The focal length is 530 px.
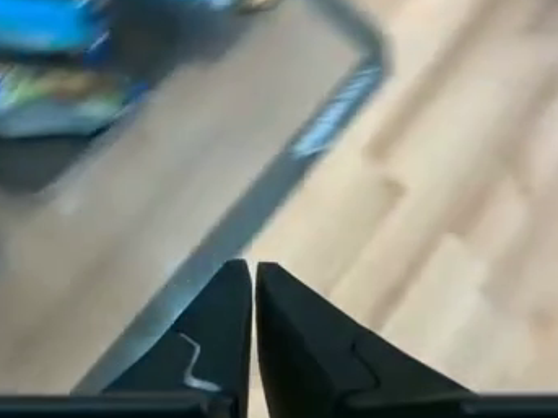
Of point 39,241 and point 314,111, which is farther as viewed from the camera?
point 314,111

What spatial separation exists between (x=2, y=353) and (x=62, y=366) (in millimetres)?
35

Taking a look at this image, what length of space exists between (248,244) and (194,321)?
272mm

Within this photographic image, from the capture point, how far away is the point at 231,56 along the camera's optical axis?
364mm

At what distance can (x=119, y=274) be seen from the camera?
315mm

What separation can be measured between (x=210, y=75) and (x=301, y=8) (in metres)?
0.091

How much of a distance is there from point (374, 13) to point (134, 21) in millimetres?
187

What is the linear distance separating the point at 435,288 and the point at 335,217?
0.089 metres

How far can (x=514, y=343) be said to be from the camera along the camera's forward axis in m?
0.411

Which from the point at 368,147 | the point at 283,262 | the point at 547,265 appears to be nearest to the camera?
the point at 283,262

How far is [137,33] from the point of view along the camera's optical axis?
334mm

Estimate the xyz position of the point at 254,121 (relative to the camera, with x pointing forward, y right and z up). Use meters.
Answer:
(0.363, -0.018, 0.061)

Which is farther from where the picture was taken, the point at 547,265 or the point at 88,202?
the point at 547,265

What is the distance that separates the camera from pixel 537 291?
1.395ft

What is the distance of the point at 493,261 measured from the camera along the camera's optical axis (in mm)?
415

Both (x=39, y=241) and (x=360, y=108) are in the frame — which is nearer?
(x=39, y=241)

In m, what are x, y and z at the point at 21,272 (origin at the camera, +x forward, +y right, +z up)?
(0.295, -0.152, -0.038)

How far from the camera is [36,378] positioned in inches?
11.41

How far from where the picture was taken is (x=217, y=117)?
1.160 ft

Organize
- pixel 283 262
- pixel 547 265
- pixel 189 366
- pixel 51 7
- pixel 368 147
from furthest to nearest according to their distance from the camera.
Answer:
pixel 547 265 → pixel 368 147 → pixel 283 262 → pixel 51 7 → pixel 189 366

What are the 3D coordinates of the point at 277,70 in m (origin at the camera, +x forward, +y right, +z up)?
(0.375, -0.002, 0.098)

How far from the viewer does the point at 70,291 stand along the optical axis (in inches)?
11.95

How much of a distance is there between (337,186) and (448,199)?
0.089 meters
